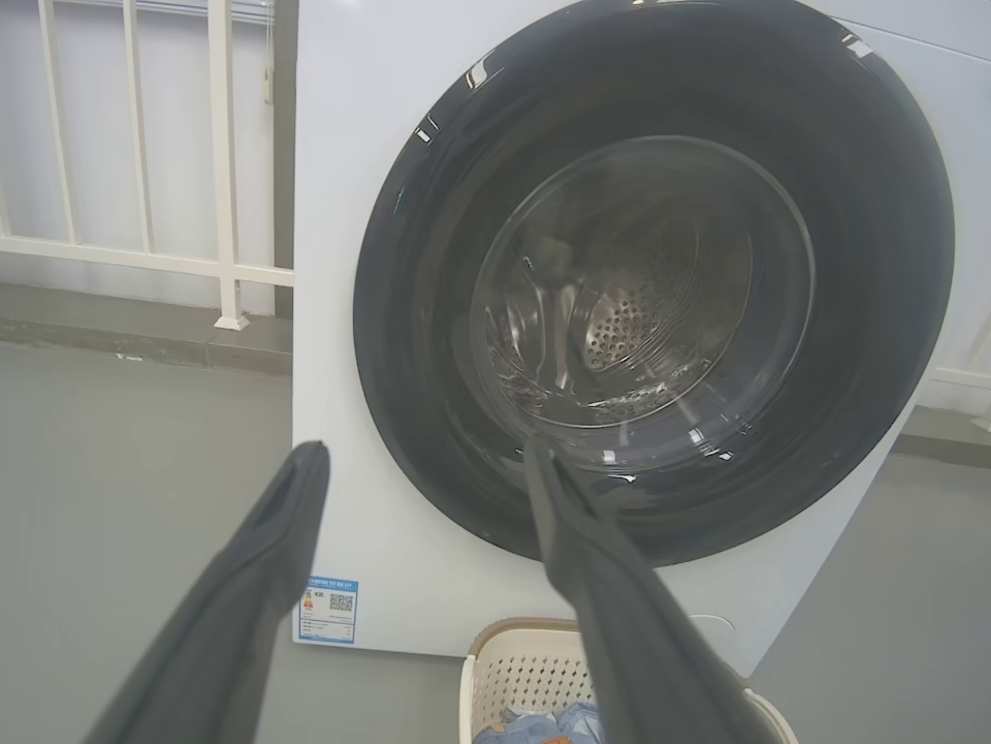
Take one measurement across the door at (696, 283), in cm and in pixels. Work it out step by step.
Actual size ~ 44.4 cm
Opposite edges: (355, 283), (950, 283)
Apparent size = 950 - 355 = 595 px
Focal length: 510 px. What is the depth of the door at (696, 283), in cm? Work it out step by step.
Distance from the camera = focal length * actual size / apparent size = 510 * 44.4 / 595 = 38.1 cm
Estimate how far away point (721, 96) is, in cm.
33.5
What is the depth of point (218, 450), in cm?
90.2
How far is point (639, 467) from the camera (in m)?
0.49
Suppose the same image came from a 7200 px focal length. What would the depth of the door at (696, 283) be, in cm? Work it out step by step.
Distance from the camera = focal length * actual size / apparent size = 7200 * 44.4 / 595 = 537.3 cm
